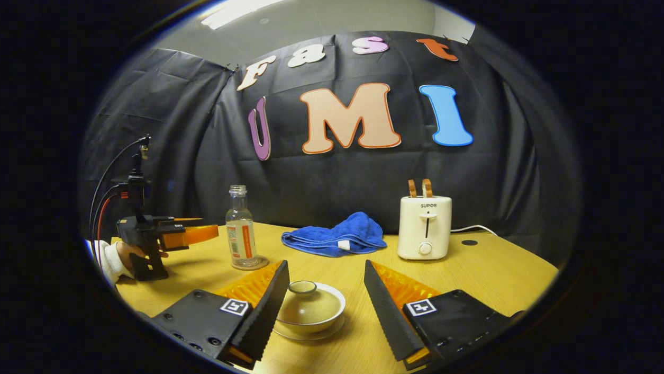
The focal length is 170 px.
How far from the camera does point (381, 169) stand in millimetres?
609

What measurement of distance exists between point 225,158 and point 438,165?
3.381 ft

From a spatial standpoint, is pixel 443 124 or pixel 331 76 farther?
pixel 331 76

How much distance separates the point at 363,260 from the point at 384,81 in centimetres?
76.8

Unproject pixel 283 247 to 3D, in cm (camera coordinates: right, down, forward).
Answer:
(-15.3, 21.4, 48.8)

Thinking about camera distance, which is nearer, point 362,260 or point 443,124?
point 362,260

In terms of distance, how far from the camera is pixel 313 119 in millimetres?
656

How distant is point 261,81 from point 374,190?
0.937 m

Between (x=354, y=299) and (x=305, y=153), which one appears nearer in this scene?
(x=354, y=299)

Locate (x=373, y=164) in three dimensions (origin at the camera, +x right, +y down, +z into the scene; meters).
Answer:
(0.156, -0.096, 0.616)

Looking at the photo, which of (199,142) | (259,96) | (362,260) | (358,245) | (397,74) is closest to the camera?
(362,260)

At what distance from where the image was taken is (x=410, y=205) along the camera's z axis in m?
0.384

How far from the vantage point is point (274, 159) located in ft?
2.375

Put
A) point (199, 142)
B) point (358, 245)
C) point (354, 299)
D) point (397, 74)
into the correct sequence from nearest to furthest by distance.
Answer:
1. point (354, 299)
2. point (358, 245)
3. point (397, 74)
4. point (199, 142)

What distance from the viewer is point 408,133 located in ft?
1.864

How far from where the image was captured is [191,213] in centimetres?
84.9

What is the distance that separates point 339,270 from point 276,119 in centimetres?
73.3

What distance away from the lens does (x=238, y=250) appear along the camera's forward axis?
30.1cm

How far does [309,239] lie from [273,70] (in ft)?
3.393

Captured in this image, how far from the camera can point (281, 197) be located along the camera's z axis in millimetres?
734

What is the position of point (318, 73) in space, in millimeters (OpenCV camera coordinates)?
(-64, -623, 654)

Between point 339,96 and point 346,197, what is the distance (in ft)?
1.581

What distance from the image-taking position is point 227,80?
87.7 cm
